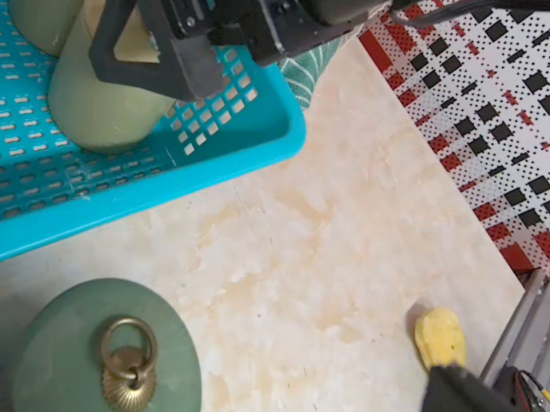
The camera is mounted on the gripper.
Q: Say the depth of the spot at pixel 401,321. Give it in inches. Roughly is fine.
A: roughly 18 in
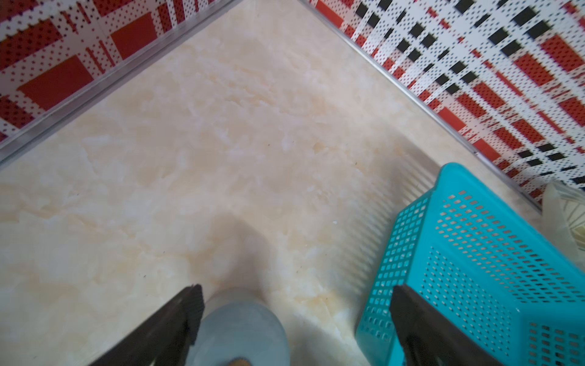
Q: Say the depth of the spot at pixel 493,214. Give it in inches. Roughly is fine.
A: roughly 11 in
